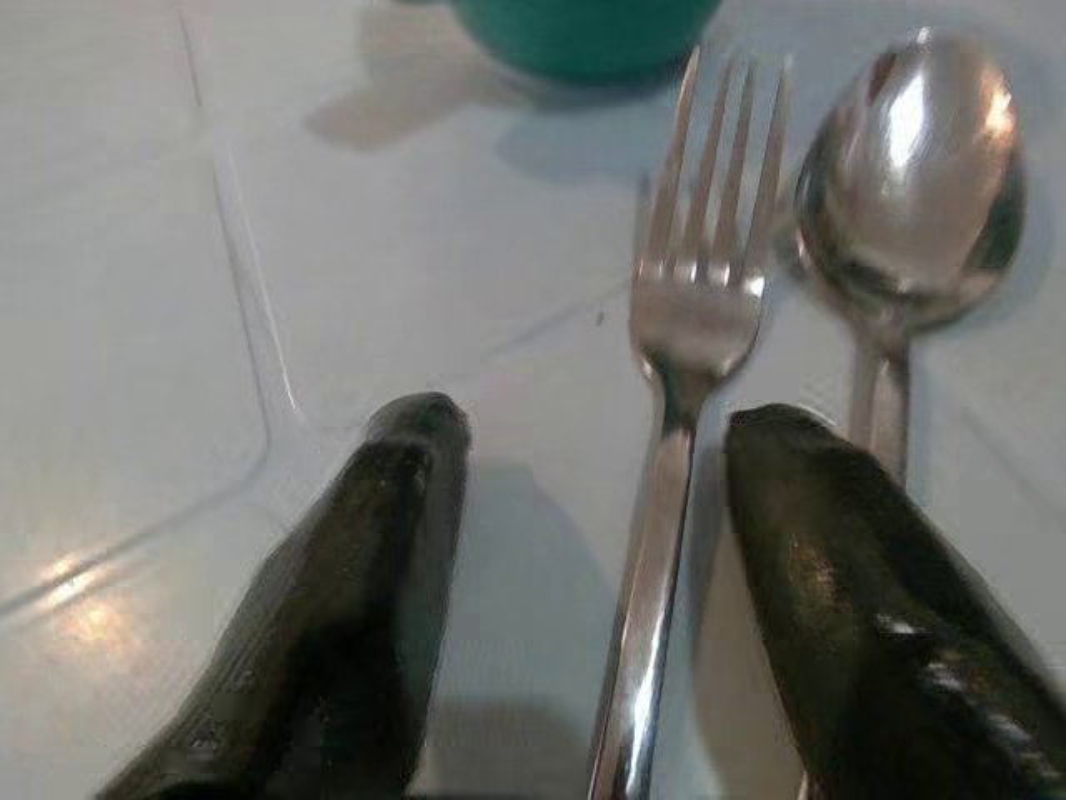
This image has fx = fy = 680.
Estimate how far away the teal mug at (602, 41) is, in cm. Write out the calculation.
Actual size ≈ 5.1 cm
Edge pixels: (478, 41), (697, 41)
Size in pixels = 697 − 478 = 219 px
Depth = focal length × actual size / size in pixels = 680 × 5.1 / 219 = 15.8 cm
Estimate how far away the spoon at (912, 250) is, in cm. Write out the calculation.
Actual size ≈ 3.8 cm
Edge pixels: (797, 194), (992, 289)
Size in pixels = √((992 − 797)² + (289 − 194)²) = 217 px
Depth = focal length × actual size / size in pixels = 680 × 3.8 / 217 = 11.9 cm
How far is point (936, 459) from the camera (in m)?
0.105
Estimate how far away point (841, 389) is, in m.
0.113
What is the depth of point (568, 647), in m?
0.091
